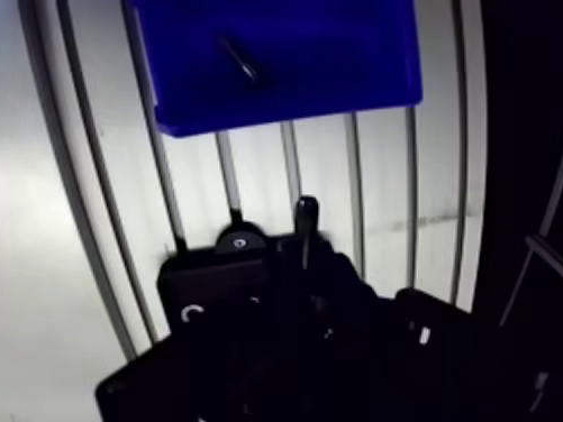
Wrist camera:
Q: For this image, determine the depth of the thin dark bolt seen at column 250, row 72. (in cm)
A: I'd estimate 29.1 cm.
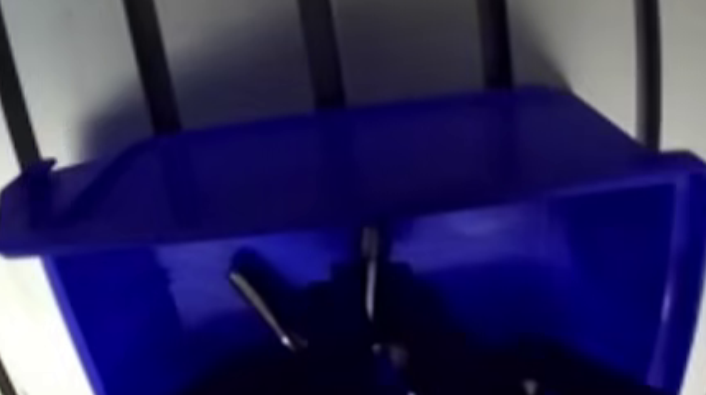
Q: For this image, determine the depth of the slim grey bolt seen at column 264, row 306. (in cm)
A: I'd estimate 19.9 cm.
